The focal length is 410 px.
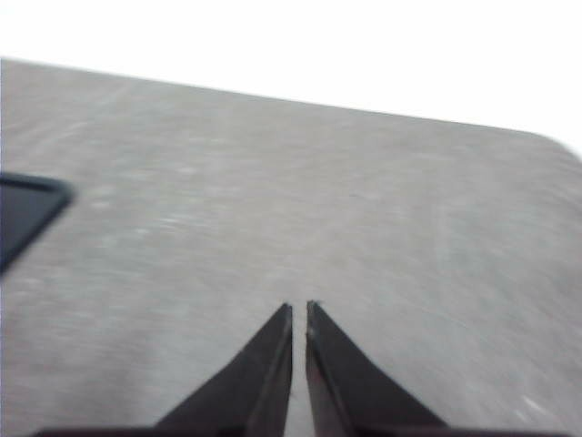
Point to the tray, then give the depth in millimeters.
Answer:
(22, 219), 341 millimeters

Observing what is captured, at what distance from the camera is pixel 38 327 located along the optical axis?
0.26 m

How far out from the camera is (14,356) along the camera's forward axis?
9.58 inches

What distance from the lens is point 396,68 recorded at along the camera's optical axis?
656 mm

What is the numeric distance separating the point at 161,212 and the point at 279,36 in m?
0.39

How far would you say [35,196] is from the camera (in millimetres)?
370

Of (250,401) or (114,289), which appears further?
(114,289)

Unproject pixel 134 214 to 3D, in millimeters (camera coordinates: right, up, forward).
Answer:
(-149, 3, 374)

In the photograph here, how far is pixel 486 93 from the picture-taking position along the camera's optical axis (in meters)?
0.67

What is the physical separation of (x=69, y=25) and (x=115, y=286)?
53.3 centimetres

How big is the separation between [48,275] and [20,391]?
0.10 m

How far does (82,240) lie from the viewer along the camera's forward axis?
336mm

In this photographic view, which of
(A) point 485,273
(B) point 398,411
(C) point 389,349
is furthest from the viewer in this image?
(A) point 485,273

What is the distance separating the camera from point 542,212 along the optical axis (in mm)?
487

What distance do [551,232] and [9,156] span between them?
581 mm

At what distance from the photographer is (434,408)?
0.25 m

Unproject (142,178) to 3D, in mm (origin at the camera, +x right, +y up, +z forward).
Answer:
(-162, 40, 428)

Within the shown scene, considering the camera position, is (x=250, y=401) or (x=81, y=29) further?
(x=81, y=29)
